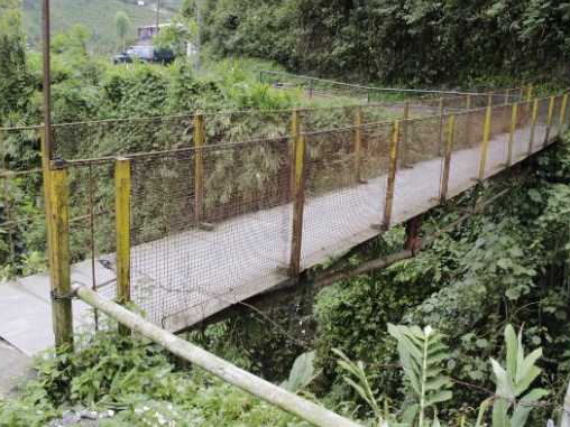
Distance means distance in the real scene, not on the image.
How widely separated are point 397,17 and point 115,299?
19343 millimetres

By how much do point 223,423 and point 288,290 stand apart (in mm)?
1598

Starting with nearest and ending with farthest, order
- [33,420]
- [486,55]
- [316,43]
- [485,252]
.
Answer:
[33,420], [485,252], [486,55], [316,43]

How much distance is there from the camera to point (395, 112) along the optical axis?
39.0 feet

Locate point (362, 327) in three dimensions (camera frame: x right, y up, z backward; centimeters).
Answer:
(124, -182, -860)

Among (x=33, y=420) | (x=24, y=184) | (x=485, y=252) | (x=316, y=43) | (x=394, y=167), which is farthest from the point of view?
(x=316, y=43)

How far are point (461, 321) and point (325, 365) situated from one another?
2293mm

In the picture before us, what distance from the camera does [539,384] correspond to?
6.50 metres

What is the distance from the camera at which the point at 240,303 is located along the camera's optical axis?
3.74 metres

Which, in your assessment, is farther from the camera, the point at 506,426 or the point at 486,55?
the point at 486,55

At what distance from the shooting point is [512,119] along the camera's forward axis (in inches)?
327

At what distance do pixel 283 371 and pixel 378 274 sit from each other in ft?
7.39

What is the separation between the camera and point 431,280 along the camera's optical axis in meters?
8.80

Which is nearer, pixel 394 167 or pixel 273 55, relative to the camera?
pixel 394 167

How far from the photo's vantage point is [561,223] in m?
7.68

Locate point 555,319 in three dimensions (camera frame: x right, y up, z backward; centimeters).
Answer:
(354, -139, -714)

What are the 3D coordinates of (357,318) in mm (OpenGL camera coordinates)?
(1161, -1696, -8679)

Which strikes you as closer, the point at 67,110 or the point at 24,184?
the point at 24,184

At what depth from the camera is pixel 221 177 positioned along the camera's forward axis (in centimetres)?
425

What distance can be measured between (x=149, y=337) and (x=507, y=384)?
193 cm

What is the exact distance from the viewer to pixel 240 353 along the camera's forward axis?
15.6ft

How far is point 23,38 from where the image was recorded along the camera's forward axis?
43.7 feet

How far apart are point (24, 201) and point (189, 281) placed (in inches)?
258
